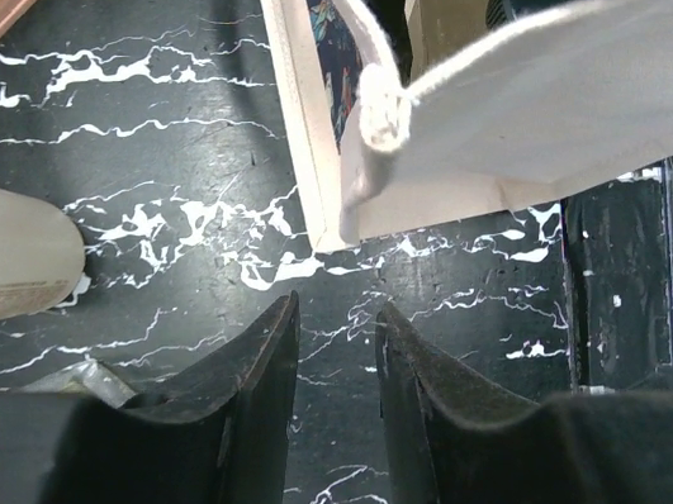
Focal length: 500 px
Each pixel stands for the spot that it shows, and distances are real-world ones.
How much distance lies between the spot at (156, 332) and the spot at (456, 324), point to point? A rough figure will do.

approx. 0.19 meters

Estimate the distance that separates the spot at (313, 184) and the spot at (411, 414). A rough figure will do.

approx. 0.25 meters

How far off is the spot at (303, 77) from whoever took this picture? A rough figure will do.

approx. 0.31 meters

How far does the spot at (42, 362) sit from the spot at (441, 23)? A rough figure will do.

approx. 0.29 meters

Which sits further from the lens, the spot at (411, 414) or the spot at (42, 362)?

the spot at (42, 362)

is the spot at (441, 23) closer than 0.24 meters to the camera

yes

